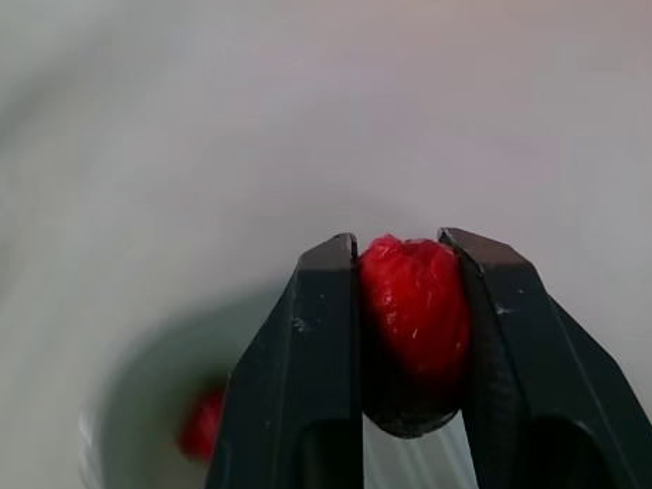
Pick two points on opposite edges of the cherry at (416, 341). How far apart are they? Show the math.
Real span ≈ 2.7 cm
Edge pixels: (412, 240), (421, 434)
Span in pixels = √((421 - 412)² + (434 - 240)²) = 194 px
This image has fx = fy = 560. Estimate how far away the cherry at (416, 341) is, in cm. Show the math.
Depth = focal length × real span / span in pixels = 560 × 2.7 / 194 = 7.8 cm
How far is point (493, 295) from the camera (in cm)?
6.9
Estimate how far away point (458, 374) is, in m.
0.072
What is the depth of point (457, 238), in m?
0.088
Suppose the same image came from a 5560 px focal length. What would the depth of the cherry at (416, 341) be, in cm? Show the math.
Depth = focal length × real span / span in pixels = 5560 × 2.7 / 194 = 77.4 cm
